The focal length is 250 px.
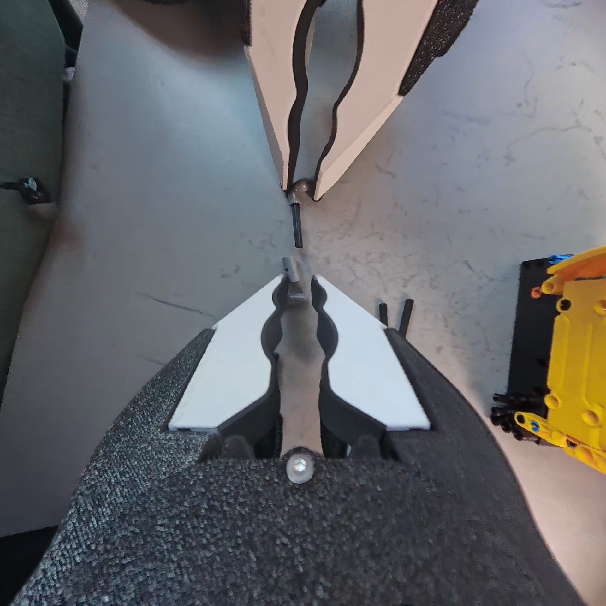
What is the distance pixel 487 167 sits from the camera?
0.16m

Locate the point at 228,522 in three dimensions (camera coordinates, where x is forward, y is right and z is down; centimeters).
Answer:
(4.4, -1.3, 3.8)

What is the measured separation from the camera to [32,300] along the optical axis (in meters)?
0.15

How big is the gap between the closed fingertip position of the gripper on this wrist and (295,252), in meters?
0.02

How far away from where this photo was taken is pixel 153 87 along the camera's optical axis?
15.6 cm

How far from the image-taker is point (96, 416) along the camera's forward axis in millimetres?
156

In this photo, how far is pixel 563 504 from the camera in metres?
0.16

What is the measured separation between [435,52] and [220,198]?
0.400 ft

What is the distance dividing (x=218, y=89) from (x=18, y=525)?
29.4 cm

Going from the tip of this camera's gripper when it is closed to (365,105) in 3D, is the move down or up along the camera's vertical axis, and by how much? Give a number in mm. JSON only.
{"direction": "up", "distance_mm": 69}

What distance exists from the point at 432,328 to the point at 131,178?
0.21 meters

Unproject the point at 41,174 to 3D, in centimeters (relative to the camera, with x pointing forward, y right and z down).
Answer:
(14.2, -14.6, -7.2)

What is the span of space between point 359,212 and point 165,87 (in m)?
0.14

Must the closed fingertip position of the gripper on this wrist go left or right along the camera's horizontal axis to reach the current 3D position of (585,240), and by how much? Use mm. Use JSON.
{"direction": "right", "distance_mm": 181}

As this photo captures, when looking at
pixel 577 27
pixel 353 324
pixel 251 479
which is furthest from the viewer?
pixel 577 27

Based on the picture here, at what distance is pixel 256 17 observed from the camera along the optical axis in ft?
0.31

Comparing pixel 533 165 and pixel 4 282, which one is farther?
pixel 533 165

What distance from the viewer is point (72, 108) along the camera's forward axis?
15.5 cm

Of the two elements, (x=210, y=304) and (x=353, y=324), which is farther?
(x=210, y=304)

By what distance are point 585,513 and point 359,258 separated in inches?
8.69

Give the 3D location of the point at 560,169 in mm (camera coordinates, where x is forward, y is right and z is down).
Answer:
(162, 164, -85)

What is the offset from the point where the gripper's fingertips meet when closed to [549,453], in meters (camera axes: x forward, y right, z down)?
(0.011, 0.159, 0.111)

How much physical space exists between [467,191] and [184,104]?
18.5cm

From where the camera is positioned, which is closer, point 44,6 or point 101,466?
point 101,466

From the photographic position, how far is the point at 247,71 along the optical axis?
0.16 m

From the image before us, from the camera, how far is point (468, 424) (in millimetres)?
64

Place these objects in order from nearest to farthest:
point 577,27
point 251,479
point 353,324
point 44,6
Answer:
point 251,479 → point 353,324 → point 44,6 → point 577,27
